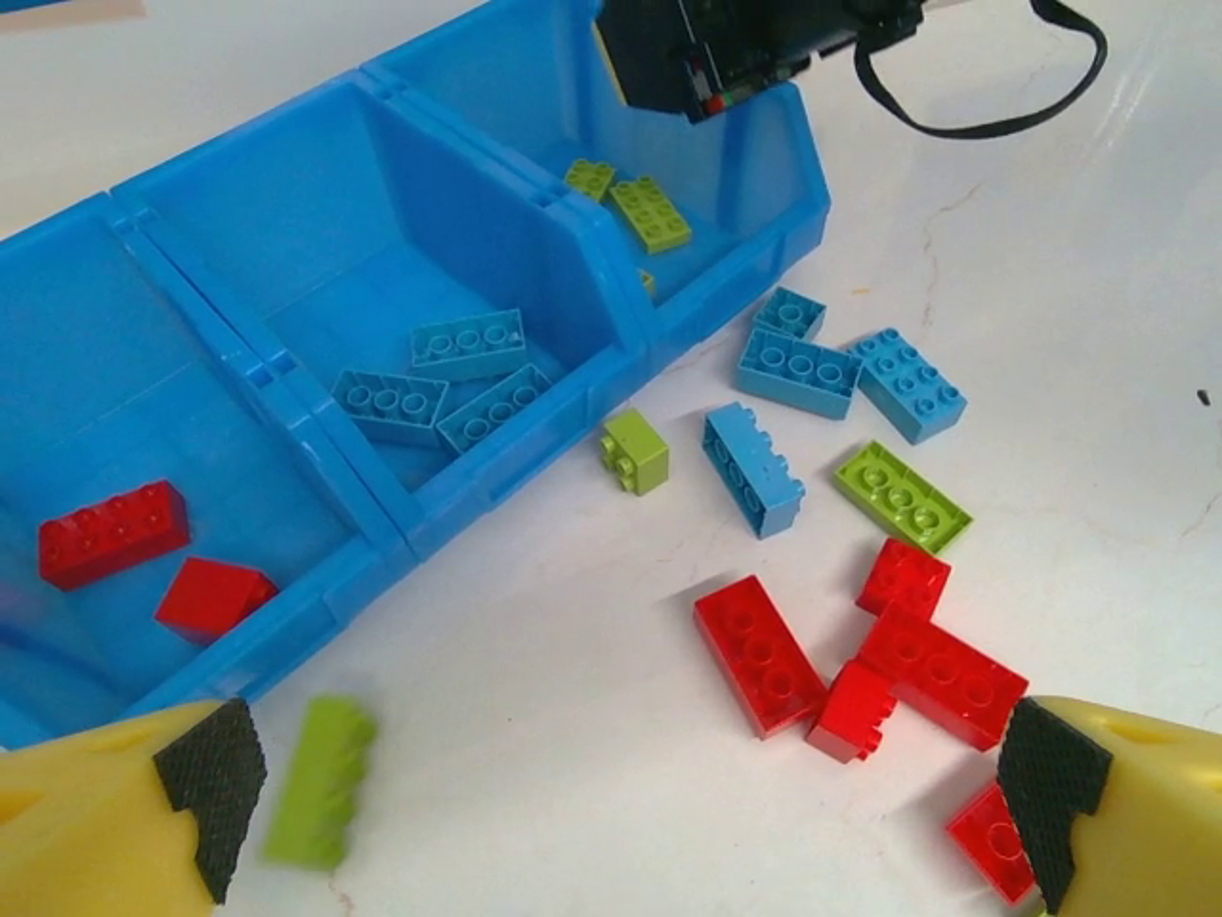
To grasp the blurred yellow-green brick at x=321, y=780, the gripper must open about 3.1 centimeters.
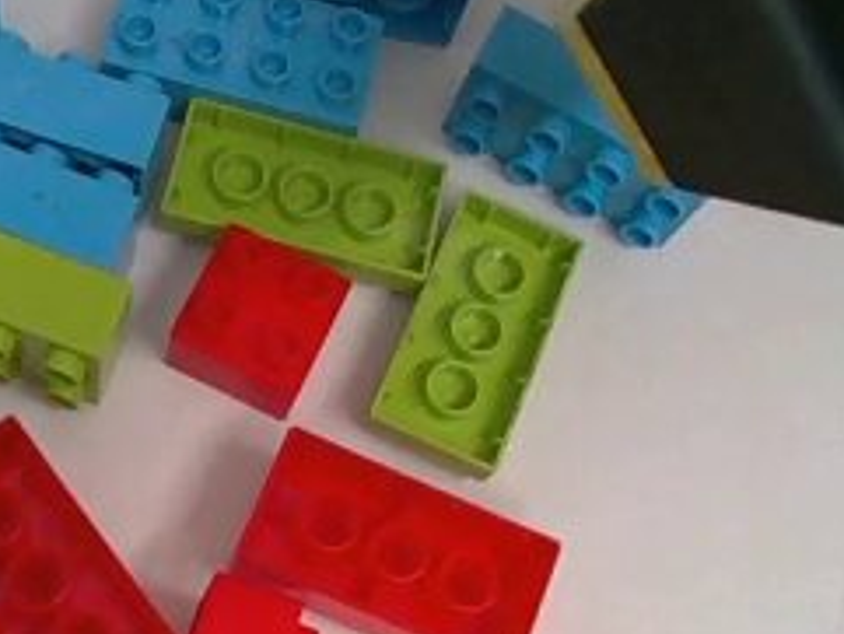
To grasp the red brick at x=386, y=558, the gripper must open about 3.4 centimeters.
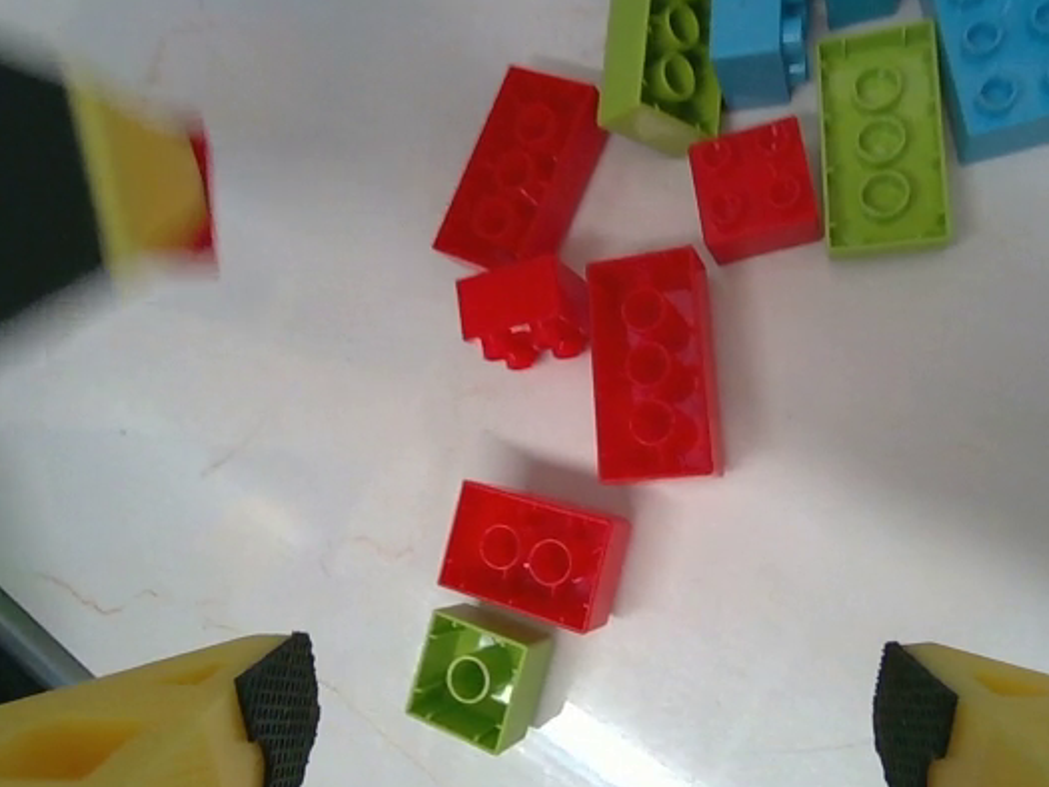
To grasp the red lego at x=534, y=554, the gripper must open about 3.3 centimeters.
